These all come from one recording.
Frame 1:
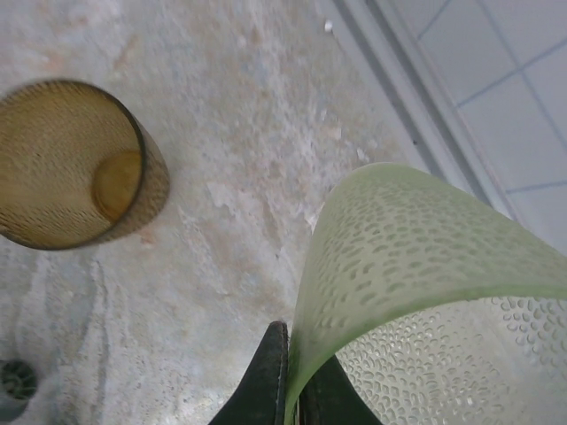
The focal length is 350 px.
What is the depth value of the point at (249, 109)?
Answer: 22.9 centimetres
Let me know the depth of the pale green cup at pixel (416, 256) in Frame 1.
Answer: 6.8 centimetres
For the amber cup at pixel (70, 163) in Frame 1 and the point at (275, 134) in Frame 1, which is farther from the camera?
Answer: the point at (275, 134) in Frame 1
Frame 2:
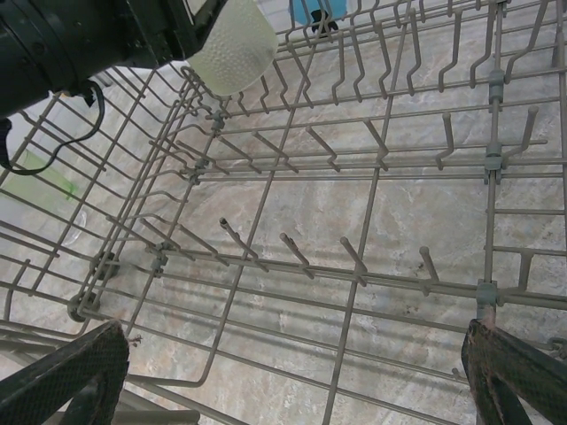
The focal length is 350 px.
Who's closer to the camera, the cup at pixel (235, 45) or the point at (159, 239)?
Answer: the cup at pixel (235, 45)
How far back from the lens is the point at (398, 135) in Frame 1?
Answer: 23.5 centimetres
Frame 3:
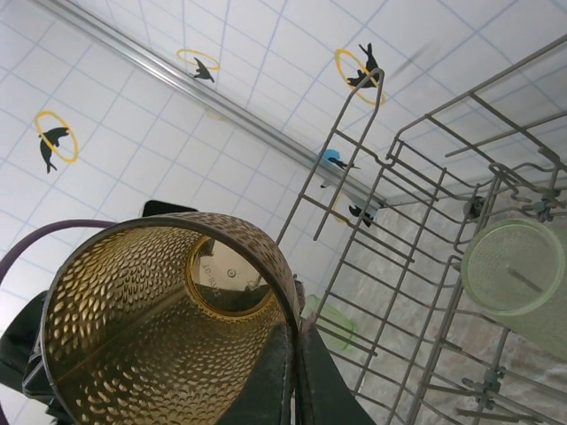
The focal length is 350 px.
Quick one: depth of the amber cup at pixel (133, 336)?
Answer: 12.3 centimetres
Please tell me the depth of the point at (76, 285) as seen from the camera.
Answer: 10.2 centimetres
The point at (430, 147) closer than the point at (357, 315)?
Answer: yes
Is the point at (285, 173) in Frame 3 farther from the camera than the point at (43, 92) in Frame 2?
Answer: yes
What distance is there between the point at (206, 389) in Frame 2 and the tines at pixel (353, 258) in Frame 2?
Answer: 17.7 centimetres
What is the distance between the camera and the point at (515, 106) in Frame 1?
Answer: 22.3 centimetres
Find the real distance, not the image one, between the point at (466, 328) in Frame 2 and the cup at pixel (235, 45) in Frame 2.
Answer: 28.0 centimetres
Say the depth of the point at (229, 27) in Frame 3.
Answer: 51.5 centimetres
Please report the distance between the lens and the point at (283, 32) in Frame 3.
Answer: 46.8 centimetres
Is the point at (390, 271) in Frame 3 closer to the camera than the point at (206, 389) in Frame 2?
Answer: no
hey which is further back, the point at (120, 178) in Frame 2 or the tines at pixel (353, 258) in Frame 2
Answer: the point at (120, 178) in Frame 2
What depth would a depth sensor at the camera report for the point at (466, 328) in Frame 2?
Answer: 24.4 centimetres
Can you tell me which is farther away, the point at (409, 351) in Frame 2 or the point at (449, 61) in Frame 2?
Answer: the point at (449, 61) in Frame 2
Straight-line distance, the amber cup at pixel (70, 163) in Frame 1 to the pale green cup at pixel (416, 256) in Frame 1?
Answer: 19.9 centimetres
